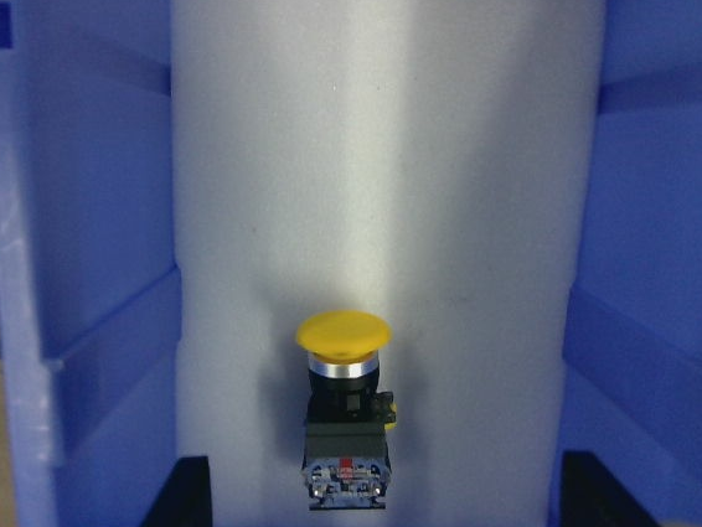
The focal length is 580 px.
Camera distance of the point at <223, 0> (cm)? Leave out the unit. 22.5
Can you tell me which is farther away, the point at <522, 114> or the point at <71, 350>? point at <522, 114>
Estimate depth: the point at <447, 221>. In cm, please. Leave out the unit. 24.4
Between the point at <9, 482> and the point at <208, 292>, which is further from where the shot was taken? point at <9, 482>
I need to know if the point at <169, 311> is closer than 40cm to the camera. Yep
